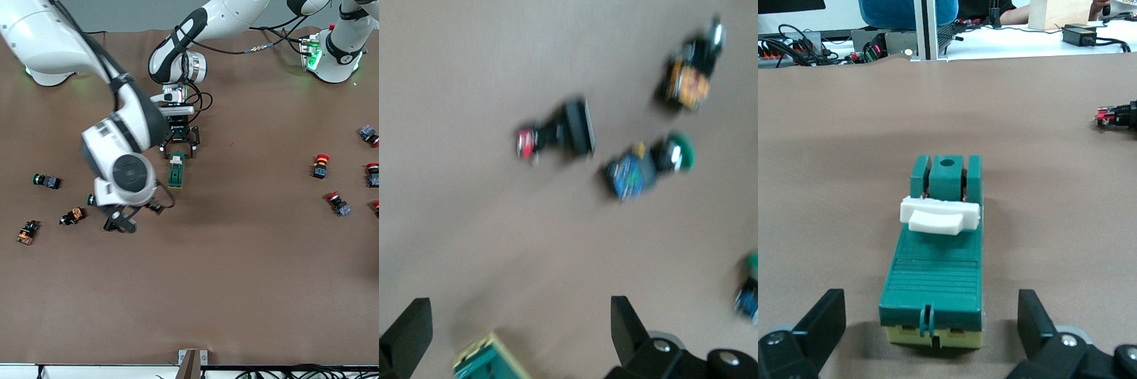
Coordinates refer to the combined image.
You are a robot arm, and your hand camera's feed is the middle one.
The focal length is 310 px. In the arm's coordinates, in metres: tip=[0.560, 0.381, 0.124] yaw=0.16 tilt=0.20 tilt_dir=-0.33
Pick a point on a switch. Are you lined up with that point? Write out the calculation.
Switch: at (485, 363)
Spot straight below the gripper: (505, 226)
Offset right in the image ≈ -0.025 m
Offset up in the image ≈ -0.127 m
Image right, in the arm's axes = (cos(yaw), sin(yaw)) = (cos(0.16), sin(0.16)) = (0.987, 0.159)
Image up, in the arm's axes = (-sin(yaw), cos(yaw)) = (-0.159, 0.987)
Move = offset right × image right + offset up × image up = -0.025 × (0.987, 0.159) + (-0.127) × (-0.159, 0.987) = (-0.004, -0.129) m
New position = tip + move = (0.560, 0.381) + (-0.004, -0.129) = (0.556, 0.252) m
Distance to move = √((-0.004)² + (-0.129)²) = 0.129 m
Lined up (within 0.02 m)? 0.129 ≥ 0.02, so no
